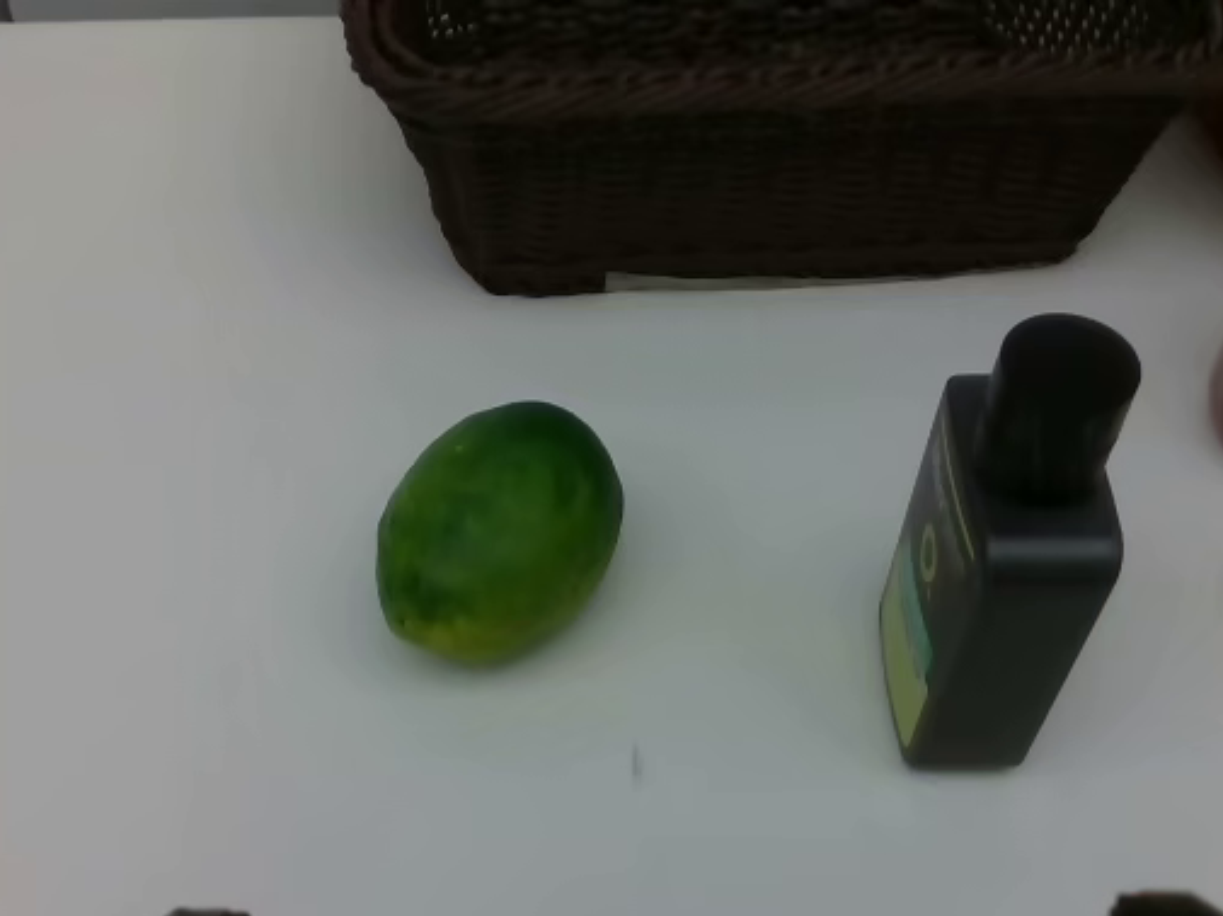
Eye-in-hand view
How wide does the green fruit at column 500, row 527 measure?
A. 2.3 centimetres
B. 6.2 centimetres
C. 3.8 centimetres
B
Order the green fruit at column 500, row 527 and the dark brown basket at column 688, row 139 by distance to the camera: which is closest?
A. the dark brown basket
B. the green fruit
B
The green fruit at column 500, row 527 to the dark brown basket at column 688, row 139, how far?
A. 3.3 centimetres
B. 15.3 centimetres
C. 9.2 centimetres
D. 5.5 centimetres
B
